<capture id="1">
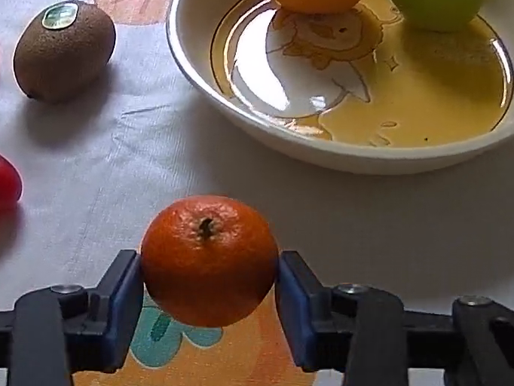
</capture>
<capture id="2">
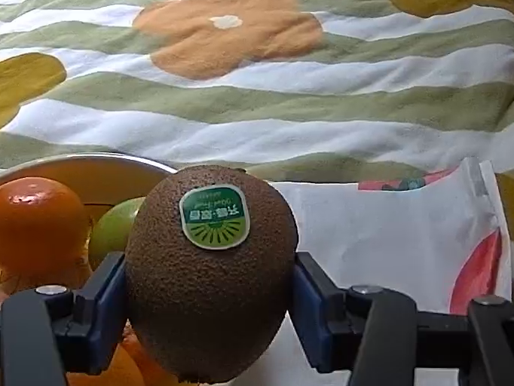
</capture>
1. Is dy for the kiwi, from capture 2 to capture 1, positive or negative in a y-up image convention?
Positive
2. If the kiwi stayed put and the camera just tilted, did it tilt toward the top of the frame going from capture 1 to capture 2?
Yes
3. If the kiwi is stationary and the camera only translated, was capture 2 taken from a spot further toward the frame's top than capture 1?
Yes
